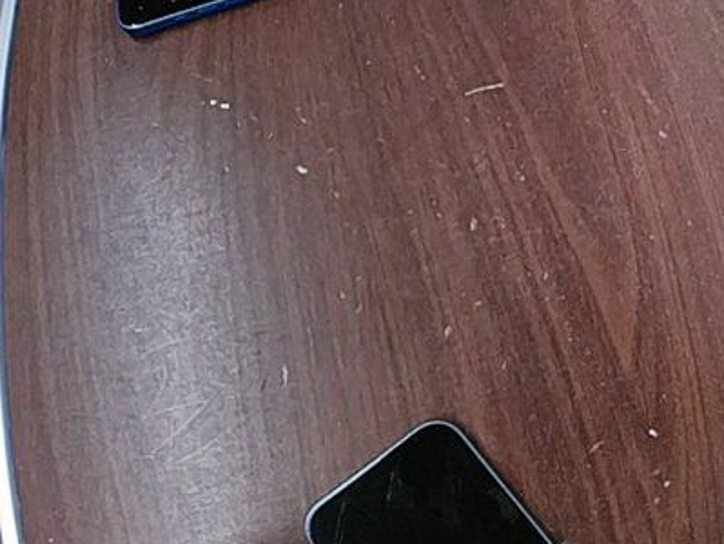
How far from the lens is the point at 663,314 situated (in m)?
0.232

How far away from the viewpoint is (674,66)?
10.14 inches

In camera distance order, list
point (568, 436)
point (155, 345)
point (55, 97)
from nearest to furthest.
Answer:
point (568, 436) < point (155, 345) < point (55, 97)

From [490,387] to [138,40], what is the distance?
0.238m

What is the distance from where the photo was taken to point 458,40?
270mm

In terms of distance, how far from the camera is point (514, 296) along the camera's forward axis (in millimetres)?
239

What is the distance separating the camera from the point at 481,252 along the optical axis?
0.245m

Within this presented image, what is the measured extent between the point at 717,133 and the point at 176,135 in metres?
0.251

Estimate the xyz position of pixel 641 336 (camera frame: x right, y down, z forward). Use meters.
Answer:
(0.112, 0.026, 0.230)

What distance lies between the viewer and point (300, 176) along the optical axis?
26.0cm

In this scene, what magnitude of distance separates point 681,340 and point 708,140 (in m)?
0.094

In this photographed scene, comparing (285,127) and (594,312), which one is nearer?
(594,312)

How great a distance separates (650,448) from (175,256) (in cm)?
21.2

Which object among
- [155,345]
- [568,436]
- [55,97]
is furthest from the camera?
[55,97]

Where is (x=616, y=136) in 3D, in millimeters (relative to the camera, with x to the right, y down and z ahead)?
(112, -59, 252)

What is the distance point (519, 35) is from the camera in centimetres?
26.8

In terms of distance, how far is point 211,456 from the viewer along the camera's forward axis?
235 millimetres

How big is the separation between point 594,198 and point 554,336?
0.202ft

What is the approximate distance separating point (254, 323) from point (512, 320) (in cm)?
10.3

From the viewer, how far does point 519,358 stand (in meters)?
0.233

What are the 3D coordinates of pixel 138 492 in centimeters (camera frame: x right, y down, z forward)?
(-9.2, 9.1, 23.3)

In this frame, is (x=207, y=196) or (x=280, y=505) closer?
(x=280, y=505)

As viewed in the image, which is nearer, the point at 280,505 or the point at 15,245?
the point at 280,505
